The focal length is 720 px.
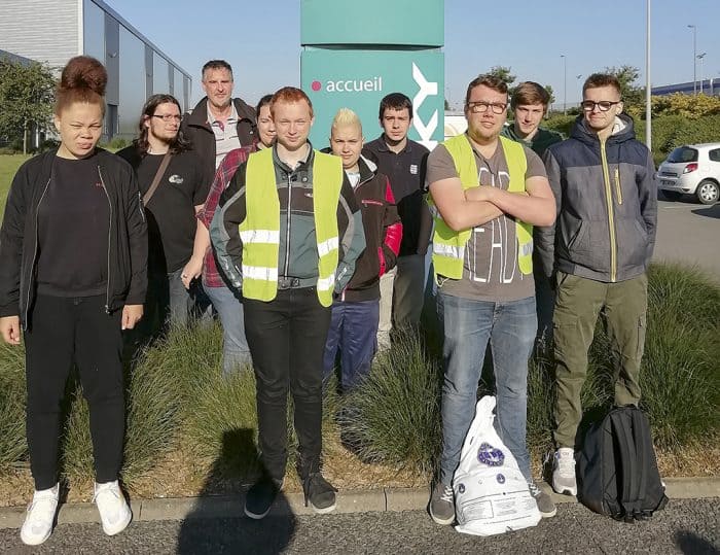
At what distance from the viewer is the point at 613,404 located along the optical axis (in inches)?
167

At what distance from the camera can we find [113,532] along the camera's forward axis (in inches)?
138

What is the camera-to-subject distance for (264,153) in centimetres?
344

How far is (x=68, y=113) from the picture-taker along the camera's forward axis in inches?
129

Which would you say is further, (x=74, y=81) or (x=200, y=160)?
(x=200, y=160)

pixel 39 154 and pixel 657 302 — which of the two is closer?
pixel 39 154

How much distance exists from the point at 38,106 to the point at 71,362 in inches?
1766

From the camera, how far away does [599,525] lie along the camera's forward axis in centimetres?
356

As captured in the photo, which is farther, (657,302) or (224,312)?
(657,302)

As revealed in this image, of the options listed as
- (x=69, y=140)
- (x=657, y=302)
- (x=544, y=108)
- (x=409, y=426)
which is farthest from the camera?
(x=657, y=302)

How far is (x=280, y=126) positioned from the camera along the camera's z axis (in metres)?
3.34

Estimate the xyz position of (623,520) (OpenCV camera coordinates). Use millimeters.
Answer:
(1308, 1204, 3592)

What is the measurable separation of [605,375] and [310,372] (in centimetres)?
204

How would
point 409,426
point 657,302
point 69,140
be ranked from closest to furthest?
point 69,140
point 409,426
point 657,302

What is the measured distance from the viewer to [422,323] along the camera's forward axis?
5520 mm

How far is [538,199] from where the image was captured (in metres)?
3.29

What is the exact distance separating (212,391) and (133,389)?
0.46 metres

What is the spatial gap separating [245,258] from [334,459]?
143 cm

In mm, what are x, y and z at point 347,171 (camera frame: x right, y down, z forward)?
(-76, -627, 4285)

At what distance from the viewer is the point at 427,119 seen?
6.39 metres

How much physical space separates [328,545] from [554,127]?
1365 inches

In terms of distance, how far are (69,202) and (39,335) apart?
0.64 metres

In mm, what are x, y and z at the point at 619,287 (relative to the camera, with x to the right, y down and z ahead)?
(1337, 53, 3729)
